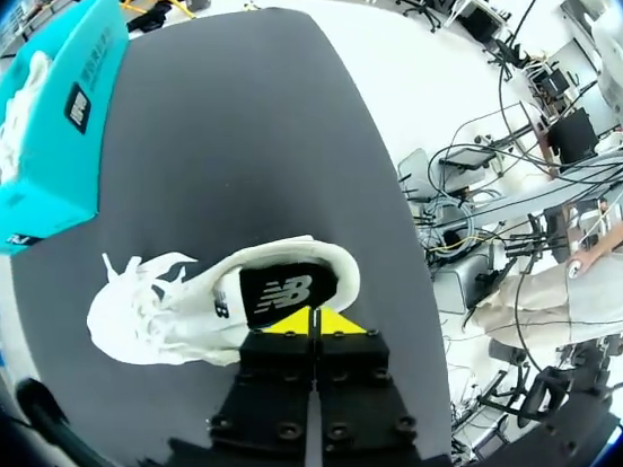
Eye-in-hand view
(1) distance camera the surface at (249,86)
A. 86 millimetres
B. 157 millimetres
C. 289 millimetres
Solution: C.
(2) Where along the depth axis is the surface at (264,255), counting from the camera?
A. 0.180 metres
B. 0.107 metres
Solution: A.
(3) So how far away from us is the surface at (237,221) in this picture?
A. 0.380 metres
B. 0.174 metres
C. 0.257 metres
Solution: C.
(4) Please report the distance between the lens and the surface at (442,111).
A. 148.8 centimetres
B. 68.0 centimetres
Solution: A.
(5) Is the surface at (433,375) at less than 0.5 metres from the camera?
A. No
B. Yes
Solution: B.
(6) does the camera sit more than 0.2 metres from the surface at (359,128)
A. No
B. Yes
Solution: B.
